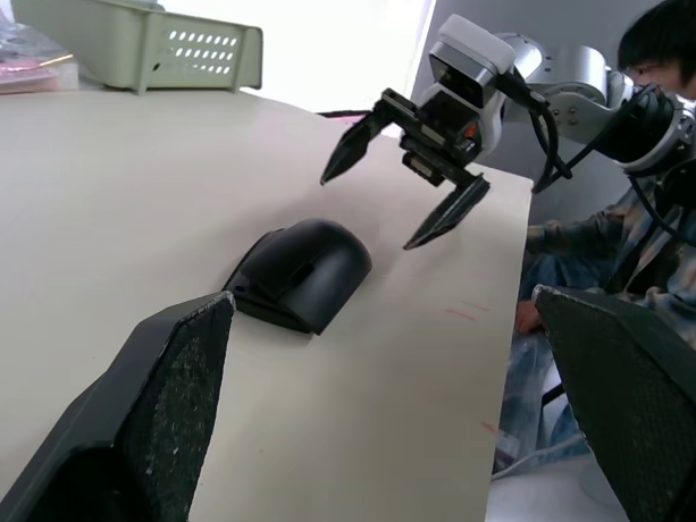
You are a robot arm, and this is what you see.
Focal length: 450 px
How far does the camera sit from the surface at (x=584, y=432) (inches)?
3.3 in
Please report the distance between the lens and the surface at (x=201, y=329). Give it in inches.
3.2 in
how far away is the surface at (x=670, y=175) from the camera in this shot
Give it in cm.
38.2 cm
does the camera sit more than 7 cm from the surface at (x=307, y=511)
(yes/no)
Yes
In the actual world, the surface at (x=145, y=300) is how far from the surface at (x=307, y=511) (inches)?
5.4 in
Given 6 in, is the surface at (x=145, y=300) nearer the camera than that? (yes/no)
No
